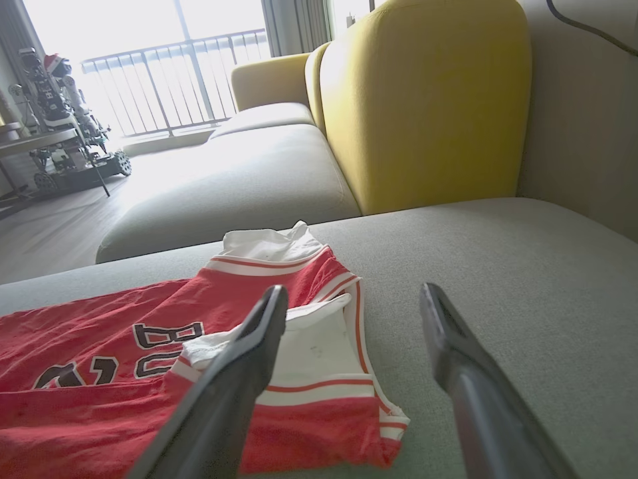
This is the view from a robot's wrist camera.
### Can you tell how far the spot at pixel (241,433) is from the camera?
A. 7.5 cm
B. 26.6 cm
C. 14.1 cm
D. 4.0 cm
A. 7.5 cm

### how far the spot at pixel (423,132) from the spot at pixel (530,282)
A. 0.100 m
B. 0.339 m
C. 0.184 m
B. 0.339 m

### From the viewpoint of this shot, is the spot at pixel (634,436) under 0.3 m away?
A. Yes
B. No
A. Yes

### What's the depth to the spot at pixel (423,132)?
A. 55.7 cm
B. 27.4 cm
A. 55.7 cm

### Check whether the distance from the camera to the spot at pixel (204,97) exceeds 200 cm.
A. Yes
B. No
A. Yes

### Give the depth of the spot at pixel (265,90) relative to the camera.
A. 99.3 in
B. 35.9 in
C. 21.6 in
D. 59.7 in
A. 99.3 in

